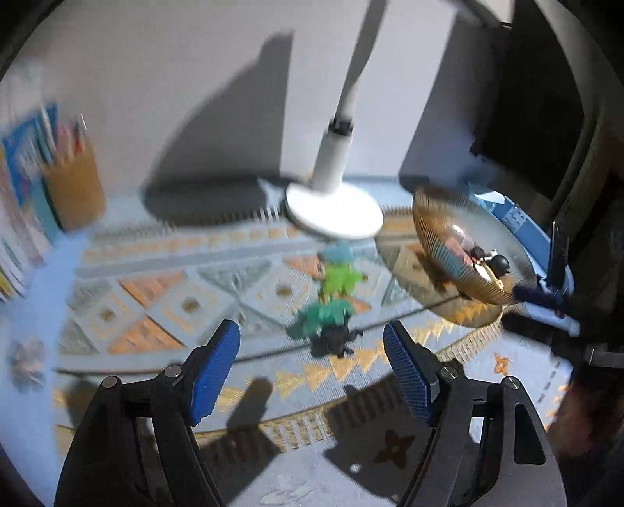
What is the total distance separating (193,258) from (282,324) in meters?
0.13

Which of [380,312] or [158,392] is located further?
[380,312]

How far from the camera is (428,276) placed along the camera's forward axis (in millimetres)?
317

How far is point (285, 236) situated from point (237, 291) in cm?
10.7

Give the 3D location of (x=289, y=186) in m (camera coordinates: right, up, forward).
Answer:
(-0.035, 0.129, 0.407)

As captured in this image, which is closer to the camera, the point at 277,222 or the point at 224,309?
the point at 224,309

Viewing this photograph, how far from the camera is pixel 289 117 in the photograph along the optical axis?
0.34 m

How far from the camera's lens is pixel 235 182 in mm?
379

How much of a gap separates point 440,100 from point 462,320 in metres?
0.44

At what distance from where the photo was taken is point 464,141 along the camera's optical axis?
47.1 centimetres

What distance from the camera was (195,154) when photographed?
1.078 ft

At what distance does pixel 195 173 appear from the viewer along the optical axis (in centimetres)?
35.2

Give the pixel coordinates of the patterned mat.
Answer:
[187,296]

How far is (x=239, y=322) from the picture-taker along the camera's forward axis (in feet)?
0.70

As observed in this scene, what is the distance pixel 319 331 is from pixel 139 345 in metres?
0.17

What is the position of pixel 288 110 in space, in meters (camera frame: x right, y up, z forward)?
(-0.033, 0.238, 0.329)

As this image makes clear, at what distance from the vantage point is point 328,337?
0.21 m

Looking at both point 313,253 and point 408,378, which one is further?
point 313,253
